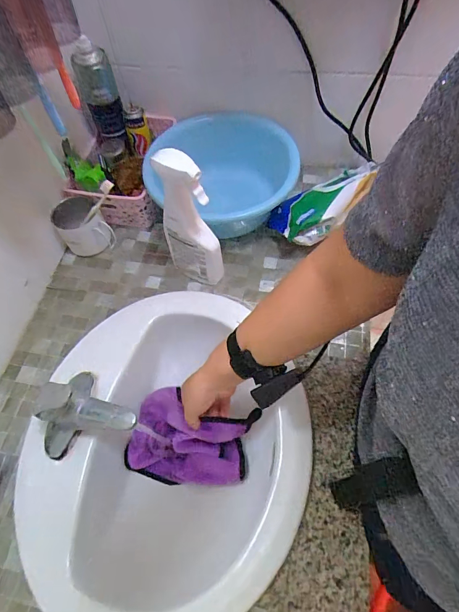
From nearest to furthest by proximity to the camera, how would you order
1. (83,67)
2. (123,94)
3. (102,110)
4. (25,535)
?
(25,535), (83,67), (102,110), (123,94)

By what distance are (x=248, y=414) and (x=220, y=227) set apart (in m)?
0.342

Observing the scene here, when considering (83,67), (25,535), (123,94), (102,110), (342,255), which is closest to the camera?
(342,255)

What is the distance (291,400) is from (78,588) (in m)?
0.363

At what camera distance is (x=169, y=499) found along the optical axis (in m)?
0.546

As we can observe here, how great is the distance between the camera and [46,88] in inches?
18.95

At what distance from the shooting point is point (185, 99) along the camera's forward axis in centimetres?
87.0

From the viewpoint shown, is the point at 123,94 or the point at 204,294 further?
the point at 123,94

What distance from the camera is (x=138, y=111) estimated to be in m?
0.679

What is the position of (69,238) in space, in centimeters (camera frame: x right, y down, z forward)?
(-28.9, -12.1, 64.4)

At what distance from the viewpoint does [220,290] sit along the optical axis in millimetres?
651

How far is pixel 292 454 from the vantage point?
0.506 metres

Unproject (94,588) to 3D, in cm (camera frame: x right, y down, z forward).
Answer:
(-16.8, 35.3, 44.5)

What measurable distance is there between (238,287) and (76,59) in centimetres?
45.6

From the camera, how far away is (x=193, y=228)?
0.548 metres

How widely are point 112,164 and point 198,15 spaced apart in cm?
26.8

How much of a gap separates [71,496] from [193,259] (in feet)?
1.308

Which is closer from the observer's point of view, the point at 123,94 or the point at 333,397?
the point at 333,397

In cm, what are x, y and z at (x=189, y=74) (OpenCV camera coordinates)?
(-8.5, -48.8, 75.2)

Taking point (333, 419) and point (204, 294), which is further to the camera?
point (204, 294)

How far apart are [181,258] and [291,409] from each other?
1.011 feet

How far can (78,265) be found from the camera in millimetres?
687

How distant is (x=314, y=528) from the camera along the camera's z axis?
0.465m
